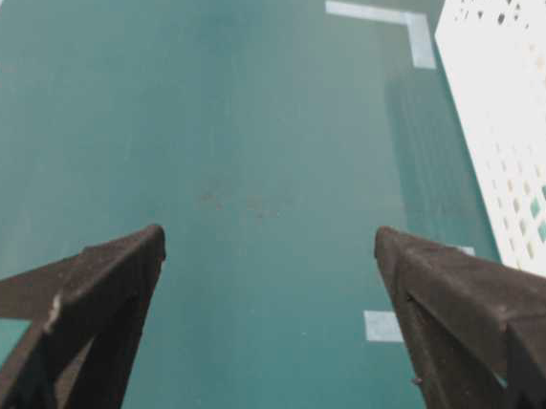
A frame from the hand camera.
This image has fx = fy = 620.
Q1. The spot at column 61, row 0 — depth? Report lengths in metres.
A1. ~0.475m

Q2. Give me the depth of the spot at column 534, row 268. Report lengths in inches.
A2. ~13.5in

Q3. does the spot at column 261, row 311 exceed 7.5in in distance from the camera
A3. Yes

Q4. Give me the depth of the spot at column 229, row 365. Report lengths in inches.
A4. ~12.2in

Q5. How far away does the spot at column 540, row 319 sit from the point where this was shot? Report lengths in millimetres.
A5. ~89mm

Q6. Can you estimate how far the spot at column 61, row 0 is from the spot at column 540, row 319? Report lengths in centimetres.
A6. ~46.8cm

